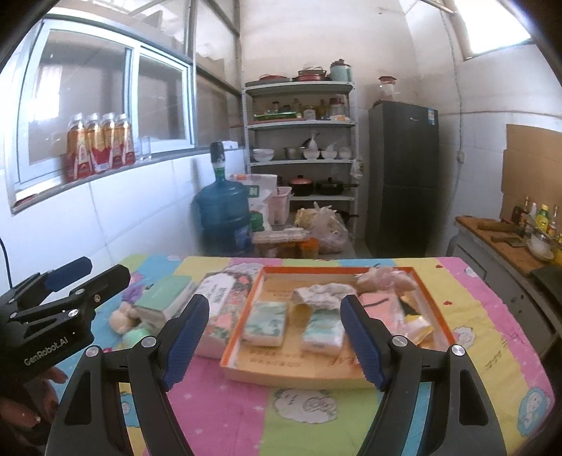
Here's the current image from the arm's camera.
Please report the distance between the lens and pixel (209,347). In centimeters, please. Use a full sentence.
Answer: Seen from the camera, pixel (209,347) lies at a depth of 24.0 cm.
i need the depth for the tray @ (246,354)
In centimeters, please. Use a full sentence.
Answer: From the viewpoint of this photo, the tray @ (246,354) is 25.7 cm away.
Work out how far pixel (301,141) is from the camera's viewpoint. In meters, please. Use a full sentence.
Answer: The distance between the lens and pixel (301,141) is 2.024 m.
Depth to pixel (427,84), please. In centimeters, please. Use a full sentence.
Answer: Pixel (427,84) lies at roughly 141.1 cm from the camera.
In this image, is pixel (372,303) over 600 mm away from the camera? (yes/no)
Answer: No
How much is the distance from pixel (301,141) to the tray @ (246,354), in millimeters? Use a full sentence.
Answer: Pixel (301,141) and the tray @ (246,354) sit about 2130 mm from each other.
